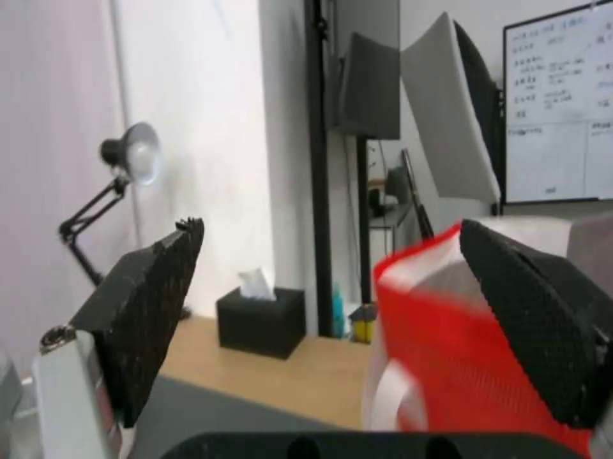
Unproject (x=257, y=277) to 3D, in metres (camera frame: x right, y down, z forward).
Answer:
(-0.125, 0.094, 0.795)

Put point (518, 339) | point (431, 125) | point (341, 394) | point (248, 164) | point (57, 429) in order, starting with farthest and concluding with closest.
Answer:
1. point (431, 125)
2. point (248, 164)
3. point (341, 394)
4. point (518, 339)
5. point (57, 429)

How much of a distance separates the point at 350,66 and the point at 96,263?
3.094 feet

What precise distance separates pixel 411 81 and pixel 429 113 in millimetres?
161

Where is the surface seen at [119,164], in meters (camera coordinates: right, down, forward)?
(-0.483, -0.125, 0.800)

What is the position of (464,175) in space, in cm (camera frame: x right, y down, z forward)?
(83.8, -21.1, 164.3)

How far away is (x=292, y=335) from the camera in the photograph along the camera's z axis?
76.7cm

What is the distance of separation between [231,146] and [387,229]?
1207mm

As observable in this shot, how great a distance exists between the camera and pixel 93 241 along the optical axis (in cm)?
102.8

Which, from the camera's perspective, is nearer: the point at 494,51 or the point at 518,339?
the point at 518,339

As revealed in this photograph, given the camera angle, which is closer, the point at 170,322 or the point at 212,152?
the point at 170,322

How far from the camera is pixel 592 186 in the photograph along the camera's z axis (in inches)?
85.13

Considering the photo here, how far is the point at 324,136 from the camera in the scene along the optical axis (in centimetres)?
91.0

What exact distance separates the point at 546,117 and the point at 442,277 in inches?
100.98

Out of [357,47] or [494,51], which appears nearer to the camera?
[357,47]

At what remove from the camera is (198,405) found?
2.029 feet

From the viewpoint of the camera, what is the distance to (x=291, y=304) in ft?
2.511

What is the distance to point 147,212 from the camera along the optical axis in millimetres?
1055

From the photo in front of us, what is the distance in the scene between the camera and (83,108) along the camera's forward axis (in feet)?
3.328

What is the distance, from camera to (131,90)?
39.70 inches

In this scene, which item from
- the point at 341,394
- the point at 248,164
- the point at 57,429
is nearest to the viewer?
the point at 57,429

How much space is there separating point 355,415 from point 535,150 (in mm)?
2482

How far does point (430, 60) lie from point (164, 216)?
1.270 m
